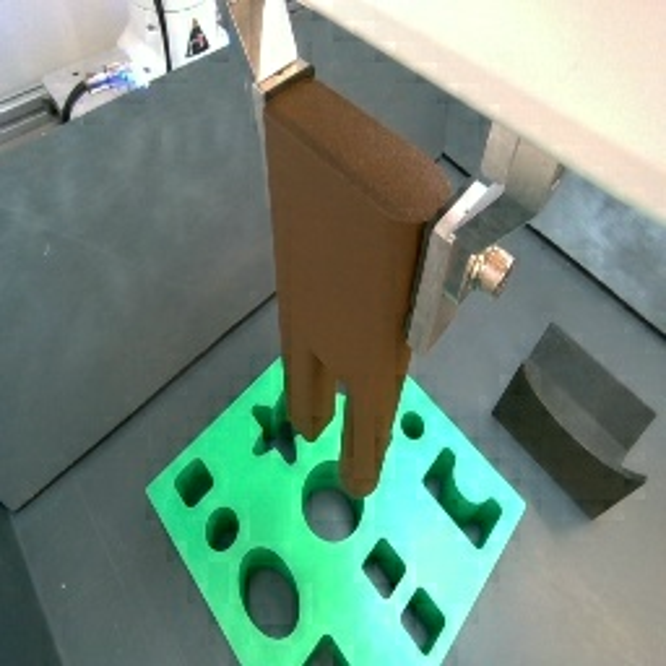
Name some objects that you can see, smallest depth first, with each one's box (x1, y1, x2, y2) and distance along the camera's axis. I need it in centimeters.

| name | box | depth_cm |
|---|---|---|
| green shape sorter board | [148, 362, 526, 666] | 32.1 |
| black curved block | [494, 325, 656, 518] | 44.1 |

